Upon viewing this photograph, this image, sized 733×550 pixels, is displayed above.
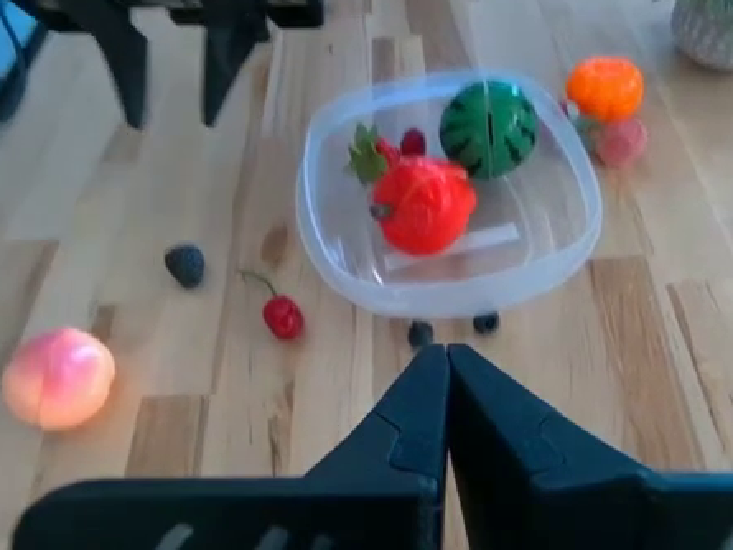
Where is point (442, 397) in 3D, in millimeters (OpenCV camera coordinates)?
(11, 18, 79)

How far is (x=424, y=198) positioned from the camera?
1.013 ft

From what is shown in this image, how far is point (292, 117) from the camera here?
436 mm

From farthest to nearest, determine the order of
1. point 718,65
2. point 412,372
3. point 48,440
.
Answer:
point 718,65
point 48,440
point 412,372

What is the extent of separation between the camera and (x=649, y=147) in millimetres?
372

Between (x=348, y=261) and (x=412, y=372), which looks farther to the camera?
(x=348, y=261)

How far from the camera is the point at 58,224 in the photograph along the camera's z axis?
398 millimetres

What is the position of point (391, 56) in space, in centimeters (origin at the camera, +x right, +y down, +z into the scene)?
(2.2, -19.1, 46.8)

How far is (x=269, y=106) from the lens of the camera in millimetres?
447

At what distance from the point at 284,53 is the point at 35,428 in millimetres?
356

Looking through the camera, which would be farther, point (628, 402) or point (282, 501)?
point (628, 402)

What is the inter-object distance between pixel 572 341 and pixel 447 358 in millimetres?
227

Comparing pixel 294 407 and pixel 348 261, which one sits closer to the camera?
pixel 294 407

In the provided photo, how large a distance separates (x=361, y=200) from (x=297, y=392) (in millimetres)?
144

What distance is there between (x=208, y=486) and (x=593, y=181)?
0.368 meters

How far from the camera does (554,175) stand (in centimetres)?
36.8

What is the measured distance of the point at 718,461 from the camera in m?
0.251

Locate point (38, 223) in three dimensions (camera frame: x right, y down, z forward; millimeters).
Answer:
(-236, -37, 400)

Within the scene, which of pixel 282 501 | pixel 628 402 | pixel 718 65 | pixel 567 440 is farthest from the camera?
pixel 718 65

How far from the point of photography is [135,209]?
39.7 cm

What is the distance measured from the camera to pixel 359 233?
35.9 centimetres

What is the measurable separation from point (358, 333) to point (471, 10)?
34.8 cm

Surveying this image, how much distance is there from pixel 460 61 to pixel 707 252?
0.252 metres
